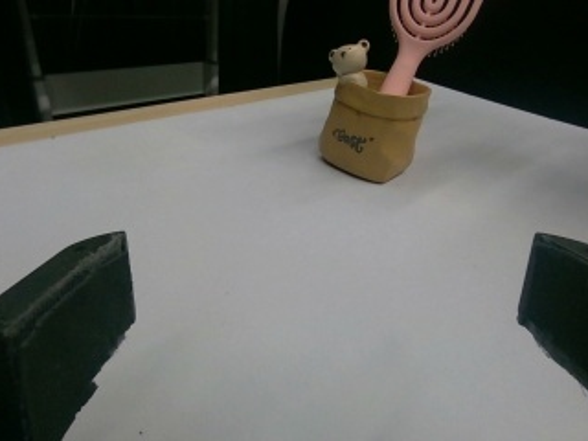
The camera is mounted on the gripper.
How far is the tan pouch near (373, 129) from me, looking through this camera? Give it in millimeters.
Roughly 320 mm

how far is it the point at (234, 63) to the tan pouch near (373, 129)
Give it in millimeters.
Roughly 1823 mm

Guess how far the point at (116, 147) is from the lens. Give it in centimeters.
Roughly 34.8 cm

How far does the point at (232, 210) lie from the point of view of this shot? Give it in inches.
Roughly 11.1 in

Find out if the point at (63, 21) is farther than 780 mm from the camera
Yes

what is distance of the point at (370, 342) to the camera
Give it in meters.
Roughly 0.194 m

